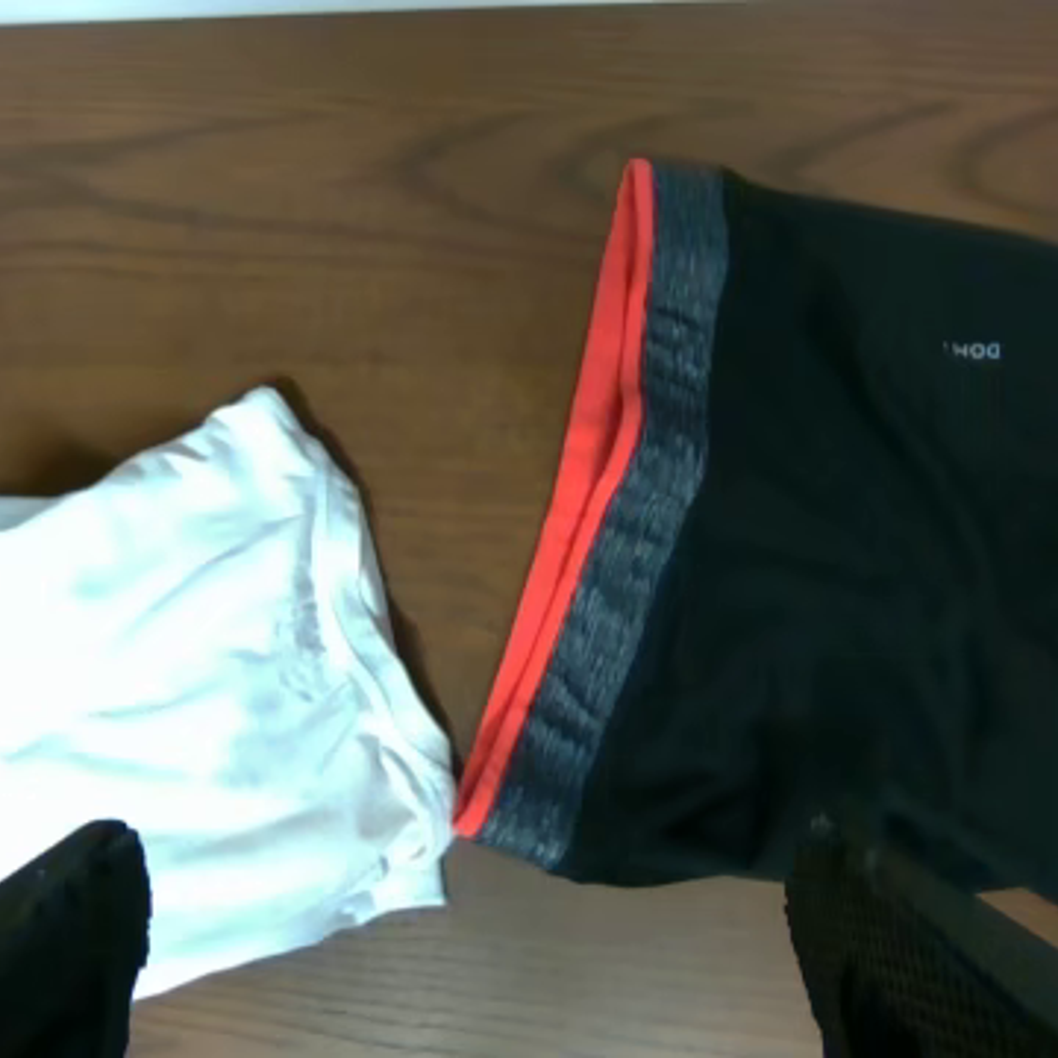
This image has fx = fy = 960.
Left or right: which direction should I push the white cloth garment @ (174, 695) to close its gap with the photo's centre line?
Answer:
Right.
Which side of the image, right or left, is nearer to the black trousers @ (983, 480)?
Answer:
Right.
